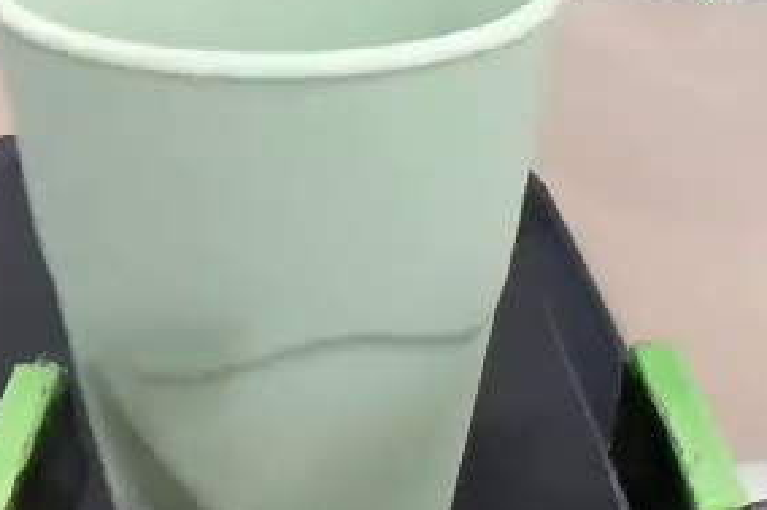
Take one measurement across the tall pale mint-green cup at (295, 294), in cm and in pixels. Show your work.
Real size: about 7.3 cm
Edges: (41, 247), (487, 330)
Size in pixels = sqrt((487 - 41)^2 + (330 - 247)^2) = 454 px
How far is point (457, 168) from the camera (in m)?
0.13
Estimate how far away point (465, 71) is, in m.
0.12
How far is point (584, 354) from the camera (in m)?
0.30
